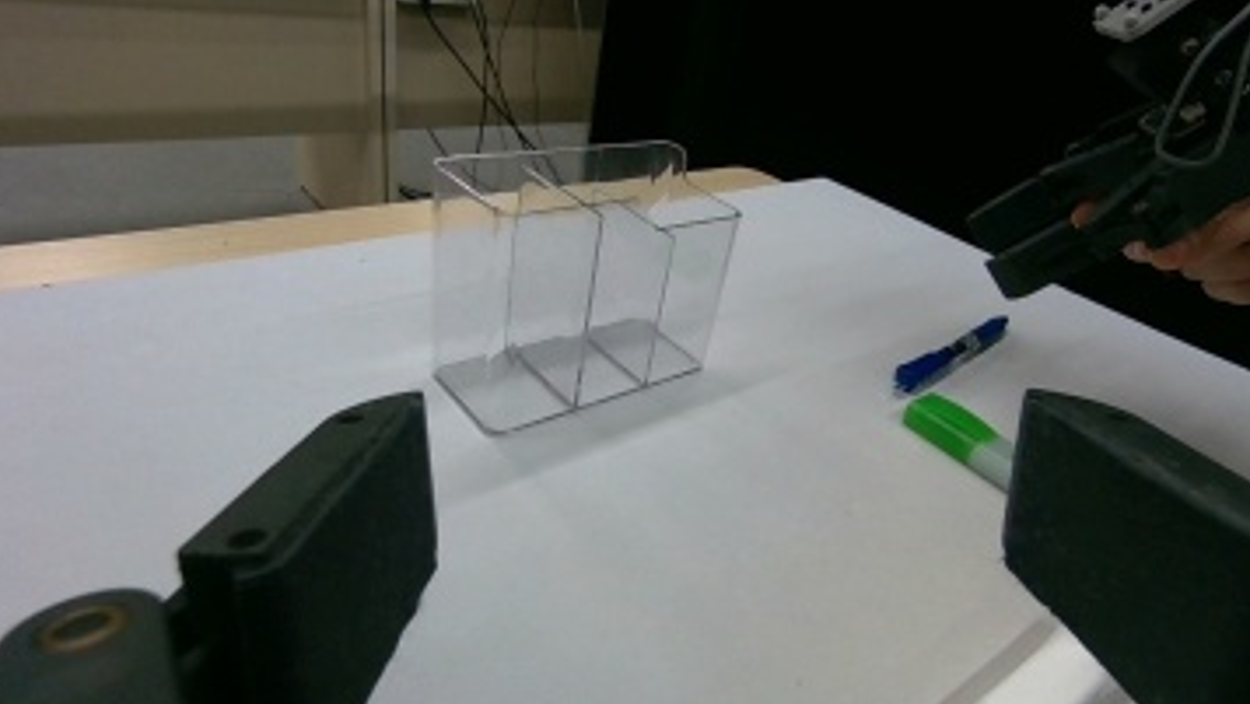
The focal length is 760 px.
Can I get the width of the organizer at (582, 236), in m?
0.131 meters
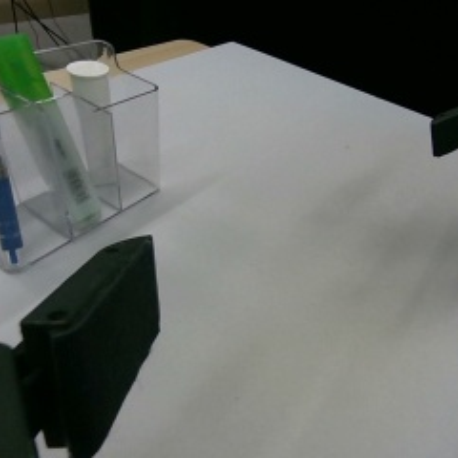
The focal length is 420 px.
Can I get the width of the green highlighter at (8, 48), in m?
0.021 meters
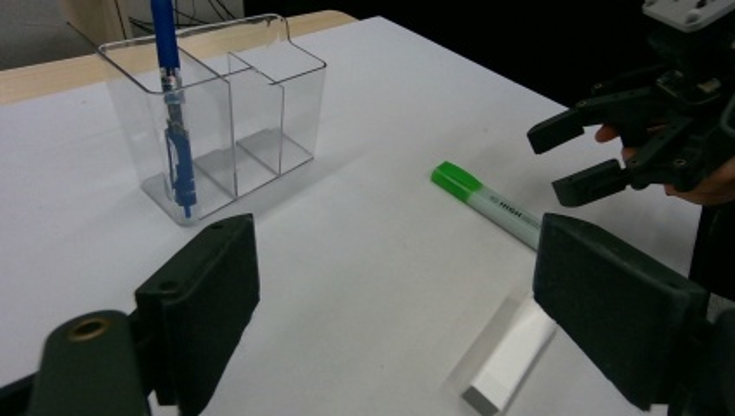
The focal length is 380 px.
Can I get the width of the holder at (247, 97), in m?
0.132 meters
